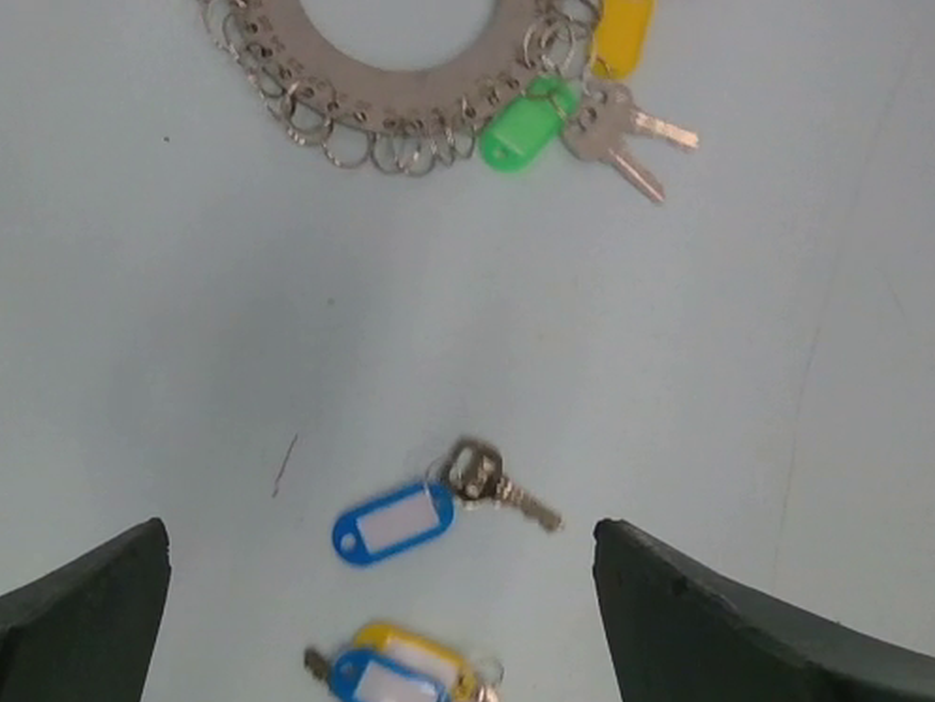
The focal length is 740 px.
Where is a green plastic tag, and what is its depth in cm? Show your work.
Pixel: (527, 123)
Endpoints: (488, 165), (567, 86)
Span in the image = sqrt((567 - 488)^2 + (165 - 86)^2) = 112 px
Actual span ≈ 4.7 cm
Depth = focal length * actual span / span in the image = 740 * 4.7 / 112 = 31.1 cm
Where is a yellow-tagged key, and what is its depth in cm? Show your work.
Pixel: (633, 32)
Endpoints: (597, 28), (642, 41)
Span in the image = sqrt((642 - 597)^2 + (41 - 28)^2) = 47 px
Actual span ≈ 2.0 cm
Depth = focal length * actual span / span in the image = 740 * 2.0 / 47 = 31.5 cm
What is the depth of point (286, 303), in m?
0.287
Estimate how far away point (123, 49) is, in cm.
28.6
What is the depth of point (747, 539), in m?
0.300
